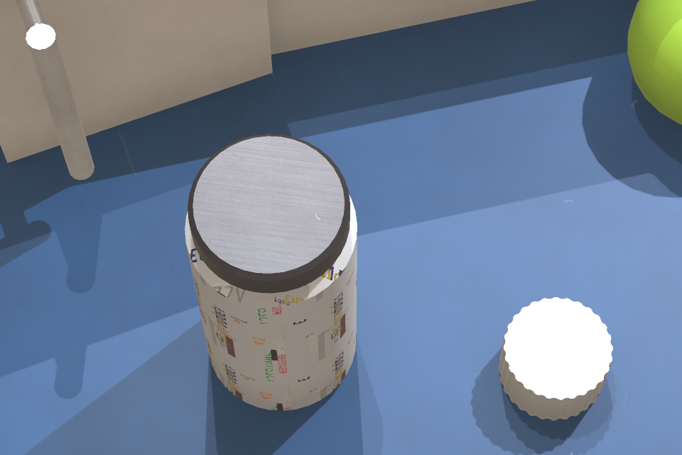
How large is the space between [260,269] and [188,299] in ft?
0.50

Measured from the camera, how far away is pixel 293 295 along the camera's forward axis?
628mm

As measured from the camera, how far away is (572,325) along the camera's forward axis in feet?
2.38

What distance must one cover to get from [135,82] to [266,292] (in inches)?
6.97

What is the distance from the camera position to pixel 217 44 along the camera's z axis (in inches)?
30.02

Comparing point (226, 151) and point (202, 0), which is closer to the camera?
point (226, 151)

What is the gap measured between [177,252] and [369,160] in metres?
0.10

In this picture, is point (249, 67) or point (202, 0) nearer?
point (202, 0)

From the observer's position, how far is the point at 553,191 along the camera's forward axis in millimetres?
780

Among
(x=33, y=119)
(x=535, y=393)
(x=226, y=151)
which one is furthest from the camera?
(x=33, y=119)

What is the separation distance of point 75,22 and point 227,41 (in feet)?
0.26

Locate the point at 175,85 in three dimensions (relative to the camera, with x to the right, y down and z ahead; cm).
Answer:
(-7.3, -6.2, 78.0)

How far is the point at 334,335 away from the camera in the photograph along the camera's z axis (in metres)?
0.68

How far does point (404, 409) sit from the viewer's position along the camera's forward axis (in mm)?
739

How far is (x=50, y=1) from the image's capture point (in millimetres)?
687

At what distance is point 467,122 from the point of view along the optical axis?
0.80m

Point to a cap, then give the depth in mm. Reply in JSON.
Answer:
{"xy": [555, 358], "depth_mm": 720}

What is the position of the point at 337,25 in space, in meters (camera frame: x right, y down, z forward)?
(-0.001, -0.091, 0.800)
